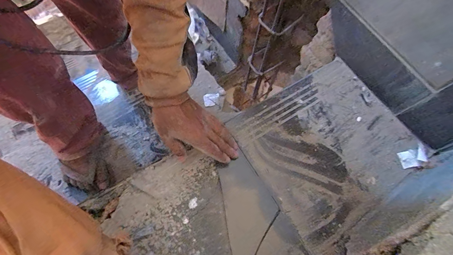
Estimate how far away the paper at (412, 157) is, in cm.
45.2
